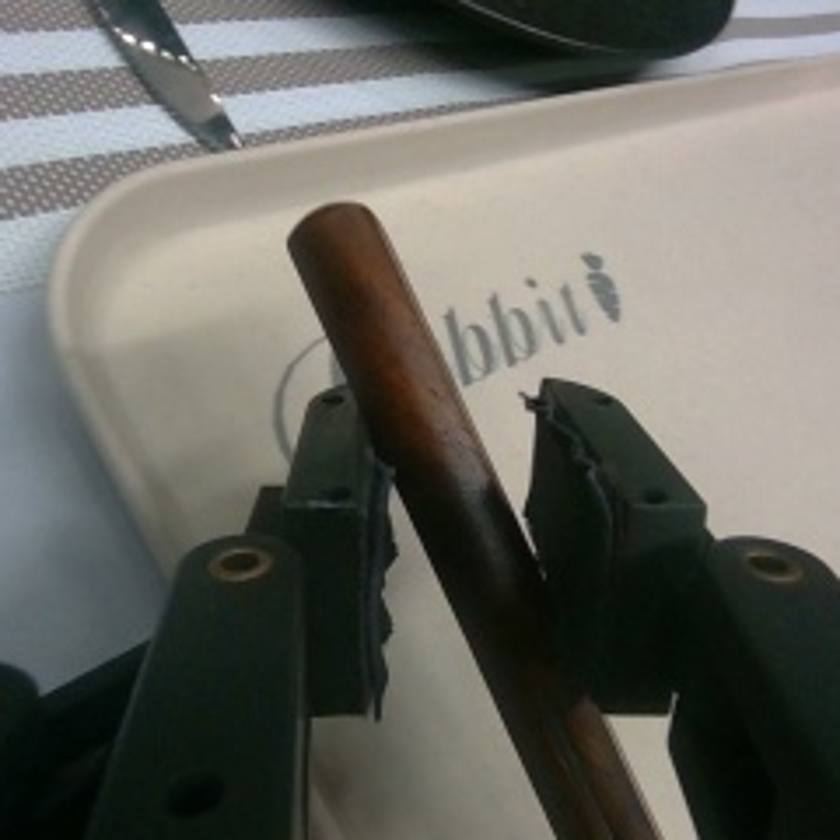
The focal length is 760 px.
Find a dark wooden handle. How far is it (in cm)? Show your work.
Location: (414, 383)
Edges: (425, 552), (514, 512)
Span in pixels = √((514 − 425)² + (552 − 512)²) = 98 px
Physical span ≈ 1.1 cm
Distance from the camera = focal length × physical span ÷ span in pixels = 760 × 1.1 ÷ 98 = 8.5 cm
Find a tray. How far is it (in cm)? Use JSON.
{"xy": [782, 316], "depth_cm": 21.0}
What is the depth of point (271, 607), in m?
0.065
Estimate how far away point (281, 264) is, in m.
0.149
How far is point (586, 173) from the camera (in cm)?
20.4
